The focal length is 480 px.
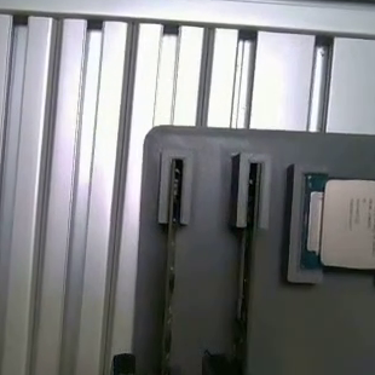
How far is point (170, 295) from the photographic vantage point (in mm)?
234

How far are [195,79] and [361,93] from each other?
85mm

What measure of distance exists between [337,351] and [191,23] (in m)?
0.184

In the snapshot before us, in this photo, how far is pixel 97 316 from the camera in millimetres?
243

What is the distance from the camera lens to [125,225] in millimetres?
248

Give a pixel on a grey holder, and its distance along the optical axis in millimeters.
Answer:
(349,342), 244 millimeters

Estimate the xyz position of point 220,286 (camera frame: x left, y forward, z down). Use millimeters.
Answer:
(-17, 241, 50)

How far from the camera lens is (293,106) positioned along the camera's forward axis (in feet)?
0.843

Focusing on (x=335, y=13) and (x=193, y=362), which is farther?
(x=335, y=13)

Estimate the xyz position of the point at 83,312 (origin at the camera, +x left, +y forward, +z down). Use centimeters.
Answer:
(5.5, 24.2, 6.6)

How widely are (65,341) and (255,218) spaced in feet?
0.388

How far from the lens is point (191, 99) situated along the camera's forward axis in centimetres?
25.5

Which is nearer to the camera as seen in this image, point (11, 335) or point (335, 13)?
point (11, 335)

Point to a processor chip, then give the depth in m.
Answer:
(354, 225), 0.234 m

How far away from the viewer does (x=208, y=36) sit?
258 mm

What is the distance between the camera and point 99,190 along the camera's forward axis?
0.813 ft

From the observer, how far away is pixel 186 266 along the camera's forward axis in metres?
0.240

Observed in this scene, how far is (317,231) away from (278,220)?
0.020 metres
